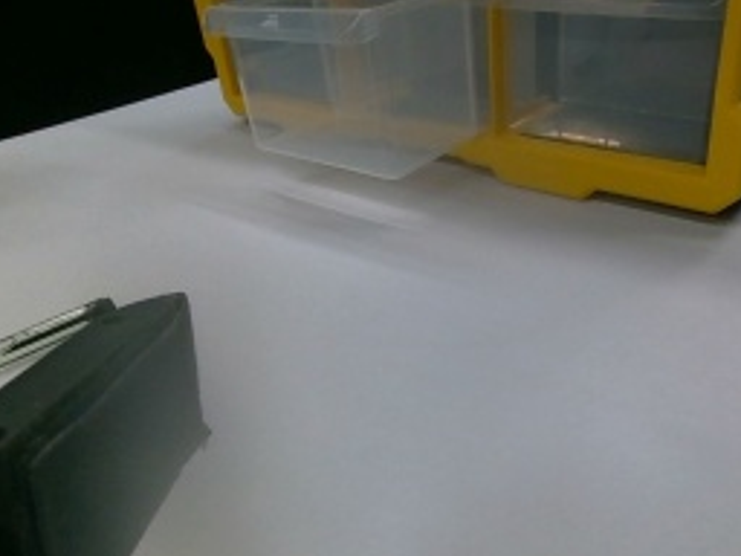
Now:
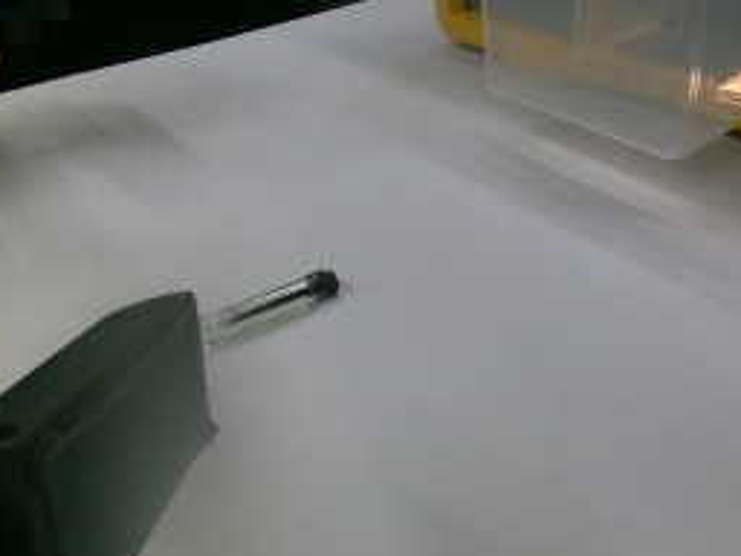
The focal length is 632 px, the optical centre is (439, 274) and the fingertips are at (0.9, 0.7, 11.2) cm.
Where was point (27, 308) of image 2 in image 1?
out of view
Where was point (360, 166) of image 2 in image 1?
[144, 222]
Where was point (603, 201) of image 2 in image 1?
[353, 223]
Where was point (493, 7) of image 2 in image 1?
[257, 82]
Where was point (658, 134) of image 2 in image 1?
[383, 163]
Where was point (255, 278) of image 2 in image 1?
[37, 318]
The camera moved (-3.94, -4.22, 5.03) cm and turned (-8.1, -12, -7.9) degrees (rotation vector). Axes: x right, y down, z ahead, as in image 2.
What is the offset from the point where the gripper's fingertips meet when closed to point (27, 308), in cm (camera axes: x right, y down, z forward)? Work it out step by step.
Match in image 1: out of view, so can't triangulate
Depth ≈ 24.3 cm
Right of the camera ≈ -16.0 cm
Down from the camera ≈ 1.3 cm
From the fingertips = (right, down, depth) − fingertips = (-16.0, 1.3, 24.3) − (0.9, 0.7, 11.2) = (-16.9, 0.6, 13.1) cm
Is that point where the fingertips would close? no
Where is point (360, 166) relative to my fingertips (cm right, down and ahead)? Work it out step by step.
Match in image 1: (144, 222)
Lens distortion: small
Corrected for the turn = (144, 222) rotated by (8.1, 12, 7.9) degrees = (303, 107)
Parallax in y = 107 − 166 = -59 px
Pixels from centre = 107 − 274 = -167 px
Depth = (focal length × move down − pixels from centre × move ahead) / parallax = (632 × (-4.22) − (-167) × 5.03) / (-59) = (-2667.04 − (-840.01)) / (-59) = -1827.03 / (-59) = 31.0 cm
Right of the camera = (x − centre x) × depth / focal length = (360 − 439) × 31.0 / 632 = -3.9 cm
Down from the camera = (y − centre y) × depth / focal length = (166 − 274) × 31.0 / 632 = -5.3 cm
From the fingertips = (right, down, depth) − fingertips = (-3.9, -5.3, 31.0) − (0.9, 0.7, 11.2) = (-4.8, -6.0, 19.8) cm
Is that point where the fingertips would close? no
